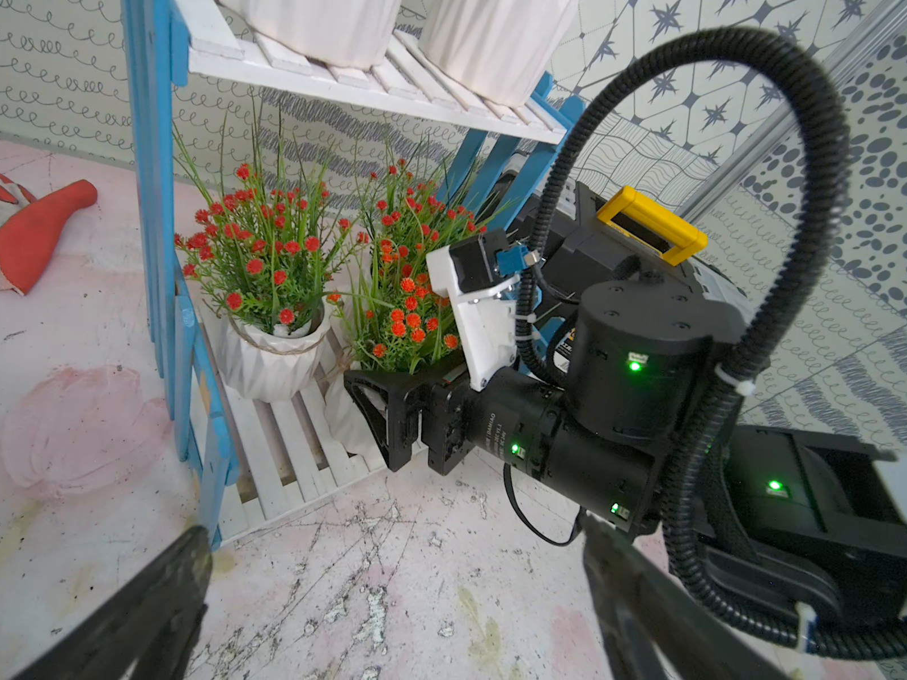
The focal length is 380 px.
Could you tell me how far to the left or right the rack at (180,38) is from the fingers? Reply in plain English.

Measured left/right from the fingertips, the rack at (180,38) sits 81 millimetres left.

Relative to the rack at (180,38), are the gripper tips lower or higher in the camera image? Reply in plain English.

The gripper tips are lower in the camera image.

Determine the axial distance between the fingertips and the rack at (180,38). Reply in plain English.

Counting only the direction the gripper points, the rack at (180,38) is ahead of the jaw tips by 111 millimetres.

